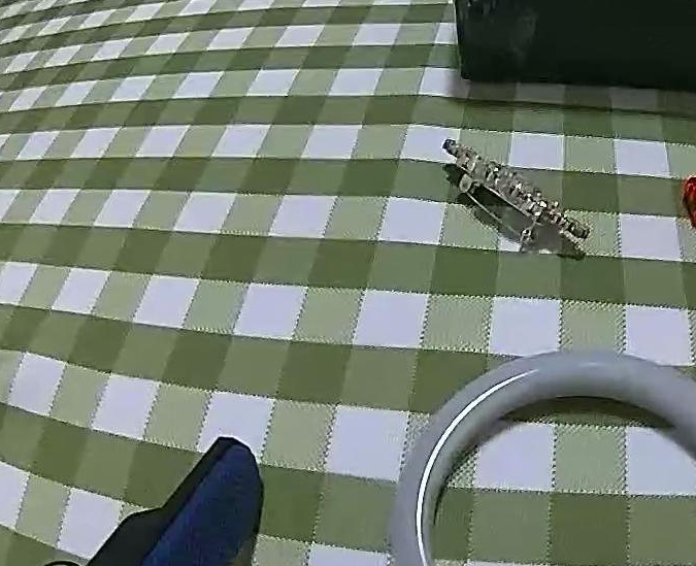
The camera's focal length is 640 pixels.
Q1. What is the depth value of the spot at (620, 246)?
A1. I'd say 139 mm.

Q2. What's the camera depth reading for the spot at (659, 315)?
A2. Estimated at 126 mm.

Q3. Need depth of the spot at (60, 483) from the camera.
A3. Somewhere near 129 mm.

Q4. Which is closest to the camera between the spot at (139, 473) and the spot at (448, 117)?
A4. the spot at (139, 473)

Q5. Give an estimate of the distance between the spot at (659, 315) and the spot at (60, 483).
A5. ~139 mm

Q6. Please tell me the depth of the spot at (429, 345) as seen from the camera.
A6. The spot at (429, 345) sits about 133 mm away.

Q7. What's the depth to the spot at (450, 292)?
A7. The spot at (450, 292) sits about 140 mm away.

